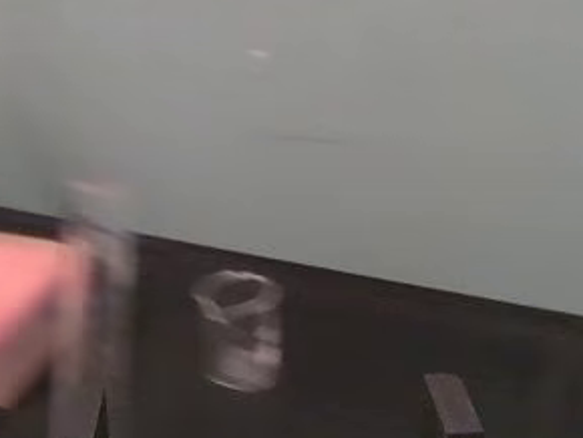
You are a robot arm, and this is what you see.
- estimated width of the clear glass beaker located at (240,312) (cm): 4.1
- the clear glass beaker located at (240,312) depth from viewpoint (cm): 40.0
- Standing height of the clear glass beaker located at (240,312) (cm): 4.9
